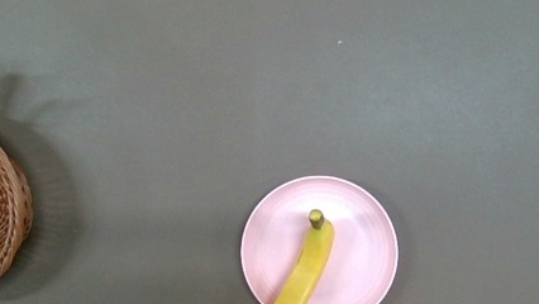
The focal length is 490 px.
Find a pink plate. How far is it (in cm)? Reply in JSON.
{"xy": [361, 267], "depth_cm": 63.2}
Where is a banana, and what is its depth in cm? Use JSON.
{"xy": [299, 286], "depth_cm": 59.7}
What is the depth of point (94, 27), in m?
0.62
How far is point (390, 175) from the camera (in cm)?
62.2
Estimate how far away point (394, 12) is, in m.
0.60
